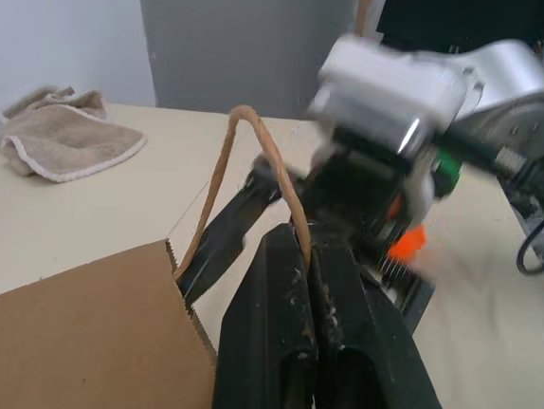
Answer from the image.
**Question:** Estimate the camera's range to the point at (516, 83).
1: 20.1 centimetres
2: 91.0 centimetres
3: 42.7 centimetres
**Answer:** 1: 20.1 centimetres

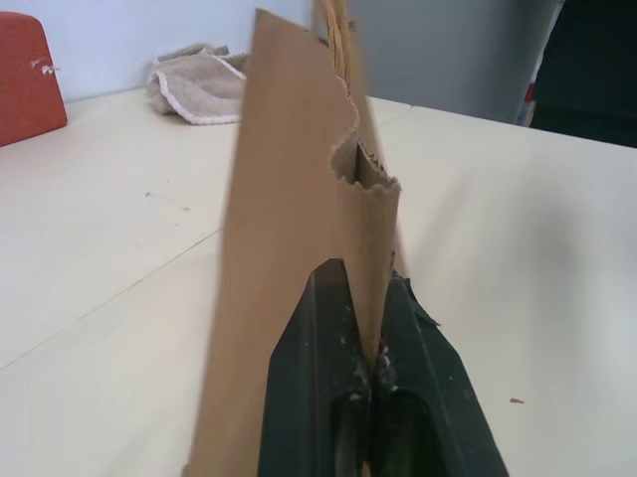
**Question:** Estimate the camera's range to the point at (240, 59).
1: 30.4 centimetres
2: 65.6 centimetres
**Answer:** 2: 65.6 centimetres

